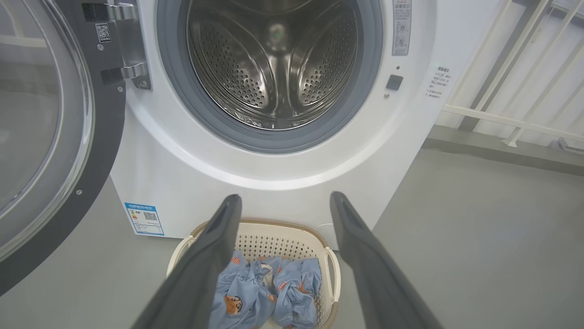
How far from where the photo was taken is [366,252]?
0.073 meters

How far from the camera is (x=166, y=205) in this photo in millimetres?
469

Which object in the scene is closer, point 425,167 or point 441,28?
point 441,28

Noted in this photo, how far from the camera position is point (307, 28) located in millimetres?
324

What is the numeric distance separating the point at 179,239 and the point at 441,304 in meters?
0.655

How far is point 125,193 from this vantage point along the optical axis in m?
0.447

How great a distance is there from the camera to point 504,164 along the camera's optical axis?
120.4 cm

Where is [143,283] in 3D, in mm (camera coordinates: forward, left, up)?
(461, 310, -262)

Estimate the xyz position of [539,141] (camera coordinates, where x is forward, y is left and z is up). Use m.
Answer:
(1.215, -1.397, 0.094)

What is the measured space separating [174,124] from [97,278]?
37.9 cm

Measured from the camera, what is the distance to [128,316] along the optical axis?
409 millimetres

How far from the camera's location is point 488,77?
45.44 inches

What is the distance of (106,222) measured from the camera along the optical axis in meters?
0.559

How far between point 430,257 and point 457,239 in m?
0.154

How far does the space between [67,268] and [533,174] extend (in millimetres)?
1937

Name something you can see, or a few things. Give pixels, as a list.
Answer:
- door [50,136]

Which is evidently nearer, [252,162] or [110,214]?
[252,162]

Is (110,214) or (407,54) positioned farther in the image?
(110,214)
